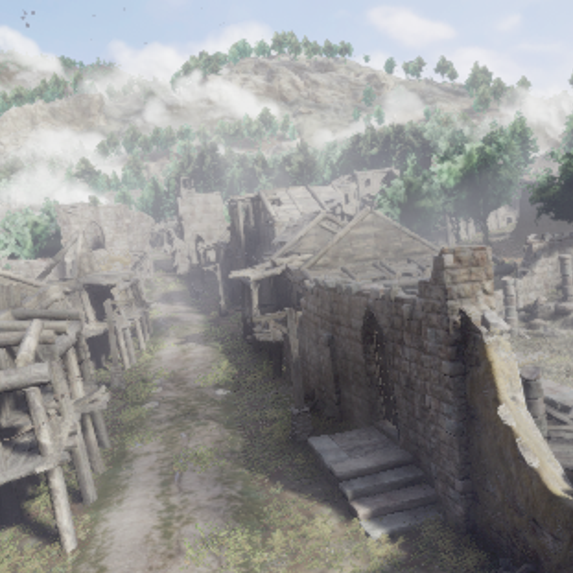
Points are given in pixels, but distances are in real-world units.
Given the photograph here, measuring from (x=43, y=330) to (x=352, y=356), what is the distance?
1027 cm

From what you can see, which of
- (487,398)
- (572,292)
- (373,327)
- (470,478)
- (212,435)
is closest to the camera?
(487,398)

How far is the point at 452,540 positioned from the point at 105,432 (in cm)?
1366

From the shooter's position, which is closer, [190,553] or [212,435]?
[190,553]

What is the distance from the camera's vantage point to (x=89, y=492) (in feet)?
59.2

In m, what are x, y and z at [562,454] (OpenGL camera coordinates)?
(7.04, -4.26, -15.22)

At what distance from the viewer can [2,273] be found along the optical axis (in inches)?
1184

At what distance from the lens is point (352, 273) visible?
32.0m

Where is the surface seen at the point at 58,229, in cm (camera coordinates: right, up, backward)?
(-2426, 610, -6229)

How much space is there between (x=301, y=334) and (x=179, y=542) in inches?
507

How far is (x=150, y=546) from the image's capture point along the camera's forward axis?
1511cm

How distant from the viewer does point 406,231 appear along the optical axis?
34.2 metres

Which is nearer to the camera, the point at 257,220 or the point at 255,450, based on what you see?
the point at 255,450

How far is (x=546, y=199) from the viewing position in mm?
33826

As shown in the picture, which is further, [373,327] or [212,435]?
[212,435]

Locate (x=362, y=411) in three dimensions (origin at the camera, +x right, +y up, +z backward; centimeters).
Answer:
(266, -441, -2103)

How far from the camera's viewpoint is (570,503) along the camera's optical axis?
438 inches

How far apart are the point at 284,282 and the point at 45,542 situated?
23.2 metres

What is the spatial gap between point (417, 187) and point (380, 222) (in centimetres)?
1297

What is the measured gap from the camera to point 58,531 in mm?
15741

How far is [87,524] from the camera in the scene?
16.8 m

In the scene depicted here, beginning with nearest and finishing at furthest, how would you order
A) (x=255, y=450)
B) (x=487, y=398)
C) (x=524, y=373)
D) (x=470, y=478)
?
(x=487, y=398)
(x=470, y=478)
(x=524, y=373)
(x=255, y=450)

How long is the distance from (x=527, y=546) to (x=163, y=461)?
480 inches
